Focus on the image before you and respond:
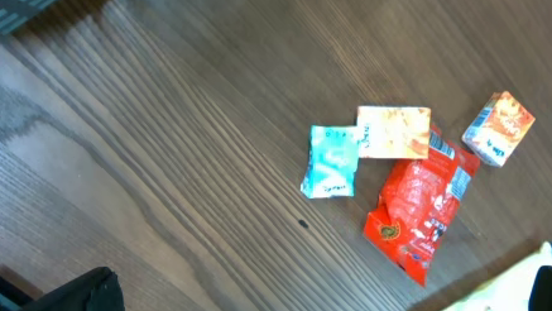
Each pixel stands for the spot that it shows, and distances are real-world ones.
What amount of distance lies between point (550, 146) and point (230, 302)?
1.436 ft

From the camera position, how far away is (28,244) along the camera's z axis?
15.12 inches

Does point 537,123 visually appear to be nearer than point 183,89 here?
No

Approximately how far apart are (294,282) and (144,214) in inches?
6.65

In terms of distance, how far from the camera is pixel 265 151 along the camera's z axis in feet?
1.36

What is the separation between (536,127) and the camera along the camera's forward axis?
48.4 centimetres

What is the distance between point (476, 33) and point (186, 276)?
41.2cm

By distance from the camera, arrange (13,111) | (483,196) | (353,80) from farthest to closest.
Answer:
(483,196), (353,80), (13,111)

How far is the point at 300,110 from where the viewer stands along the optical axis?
416 millimetres

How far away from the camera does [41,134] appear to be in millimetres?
373

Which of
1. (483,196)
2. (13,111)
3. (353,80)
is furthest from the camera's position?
(483,196)

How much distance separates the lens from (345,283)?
45.6cm

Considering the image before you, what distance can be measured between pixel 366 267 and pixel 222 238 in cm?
16.6

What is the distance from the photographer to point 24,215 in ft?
1.25

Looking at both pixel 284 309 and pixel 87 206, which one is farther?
pixel 284 309

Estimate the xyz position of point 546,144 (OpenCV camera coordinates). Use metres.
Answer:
(0.350, -0.014, 0.491)

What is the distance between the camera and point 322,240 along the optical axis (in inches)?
17.42

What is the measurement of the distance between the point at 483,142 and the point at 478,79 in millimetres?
77

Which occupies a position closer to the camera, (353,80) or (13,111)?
(13,111)

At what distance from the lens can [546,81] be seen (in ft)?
1.57

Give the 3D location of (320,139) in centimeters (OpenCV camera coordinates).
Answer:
(4.3, -1.5, 39.0)

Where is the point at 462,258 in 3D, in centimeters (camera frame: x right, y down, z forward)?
(23.2, 12.8, 48.7)

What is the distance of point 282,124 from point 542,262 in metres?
0.40
